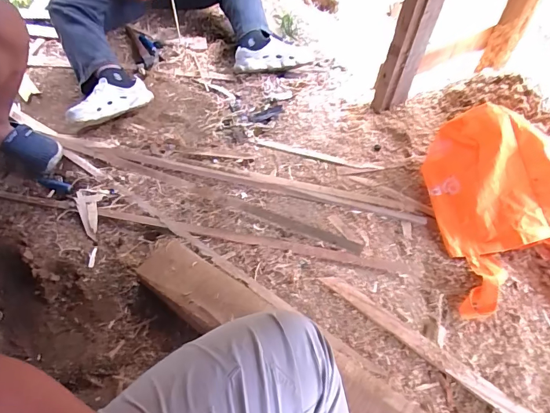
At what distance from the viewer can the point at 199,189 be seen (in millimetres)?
1054

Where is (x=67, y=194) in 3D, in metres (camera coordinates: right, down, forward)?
(-0.558, -0.032, 1.016)

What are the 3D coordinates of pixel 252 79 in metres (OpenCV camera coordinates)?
(-0.083, -0.437, 1.394)

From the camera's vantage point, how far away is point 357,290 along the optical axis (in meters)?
0.865

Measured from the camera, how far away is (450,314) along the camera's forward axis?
85.6cm

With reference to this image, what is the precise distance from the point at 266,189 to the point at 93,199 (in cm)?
45.8

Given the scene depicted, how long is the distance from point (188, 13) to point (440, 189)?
129.8cm

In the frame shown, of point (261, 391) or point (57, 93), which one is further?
point (57, 93)

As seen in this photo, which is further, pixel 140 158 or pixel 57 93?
pixel 57 93

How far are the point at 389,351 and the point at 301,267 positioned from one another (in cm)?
24.7

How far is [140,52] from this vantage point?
5.052 feet

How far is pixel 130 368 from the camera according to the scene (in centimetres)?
73.5

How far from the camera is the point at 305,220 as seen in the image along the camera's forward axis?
995mm

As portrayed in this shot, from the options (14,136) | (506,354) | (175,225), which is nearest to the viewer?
(506,354)

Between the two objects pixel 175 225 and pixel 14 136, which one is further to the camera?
pixel 14 136

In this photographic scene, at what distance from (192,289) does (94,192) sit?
0.445m

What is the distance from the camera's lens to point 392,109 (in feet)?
4.148

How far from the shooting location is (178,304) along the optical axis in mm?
768

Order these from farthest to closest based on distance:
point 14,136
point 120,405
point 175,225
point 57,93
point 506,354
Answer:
point 57,93 → point 14,136 → point 175,225 → point 506,354 → point 120,405

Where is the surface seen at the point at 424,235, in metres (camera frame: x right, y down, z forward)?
(0.354, 0.071, 0.993)

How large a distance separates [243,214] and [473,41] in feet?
3.268

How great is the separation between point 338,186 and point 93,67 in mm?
898

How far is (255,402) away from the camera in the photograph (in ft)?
1.594
